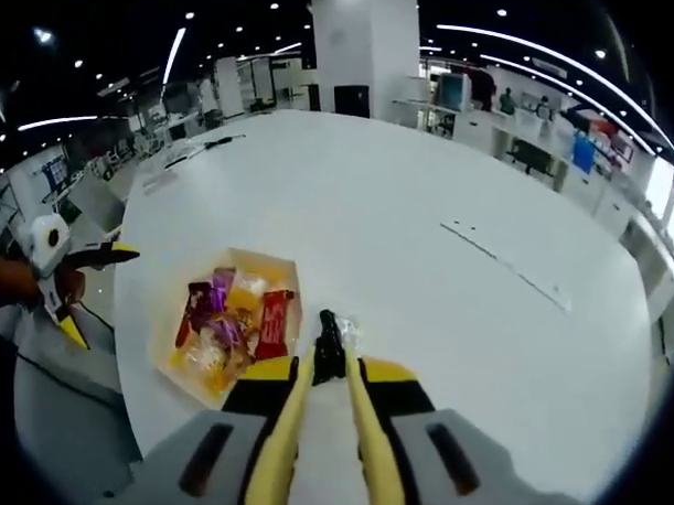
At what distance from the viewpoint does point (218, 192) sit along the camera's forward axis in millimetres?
519

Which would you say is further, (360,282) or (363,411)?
(360,282)

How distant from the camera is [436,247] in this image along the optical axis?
1.143ft

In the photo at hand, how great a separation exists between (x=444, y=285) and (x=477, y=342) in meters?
0.094

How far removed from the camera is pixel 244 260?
0.307 m

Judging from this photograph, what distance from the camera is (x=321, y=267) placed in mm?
326

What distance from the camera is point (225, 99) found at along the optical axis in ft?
14.828

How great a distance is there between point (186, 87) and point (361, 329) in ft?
22.124

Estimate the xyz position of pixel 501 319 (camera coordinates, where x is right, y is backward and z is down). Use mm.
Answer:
(220, -244, 87)

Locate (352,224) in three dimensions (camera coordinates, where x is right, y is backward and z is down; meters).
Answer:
(0.026, -0.395, -0.048)

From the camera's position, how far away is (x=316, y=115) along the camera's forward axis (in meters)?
1.232

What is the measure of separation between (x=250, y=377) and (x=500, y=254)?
40.8 centimetres

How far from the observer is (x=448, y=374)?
20.4 centimetres

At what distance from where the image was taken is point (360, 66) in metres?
2.083

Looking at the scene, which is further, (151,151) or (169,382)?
(151,151)

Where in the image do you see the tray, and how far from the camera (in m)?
[162, 341], 0.213 m

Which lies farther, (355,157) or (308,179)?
(355,157)

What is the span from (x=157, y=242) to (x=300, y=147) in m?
0.548

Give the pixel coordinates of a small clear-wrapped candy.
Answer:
[344,332]
